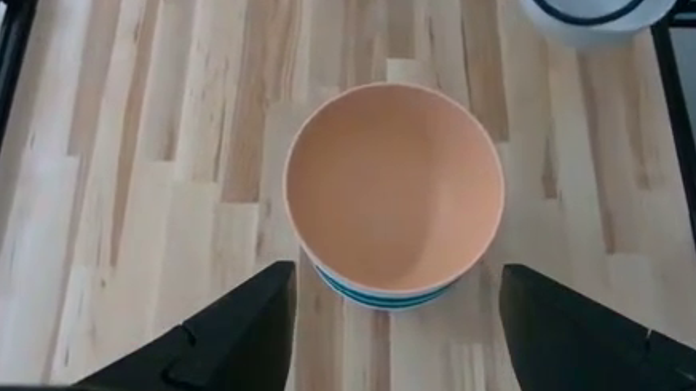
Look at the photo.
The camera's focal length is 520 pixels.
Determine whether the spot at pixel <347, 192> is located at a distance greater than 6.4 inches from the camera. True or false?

True

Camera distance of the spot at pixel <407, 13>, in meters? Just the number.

0.622

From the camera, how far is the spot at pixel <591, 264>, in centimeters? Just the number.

51.8

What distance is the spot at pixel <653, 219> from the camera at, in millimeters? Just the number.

536

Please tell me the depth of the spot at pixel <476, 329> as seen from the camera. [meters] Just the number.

0.496

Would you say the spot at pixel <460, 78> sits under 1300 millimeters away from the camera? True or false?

True

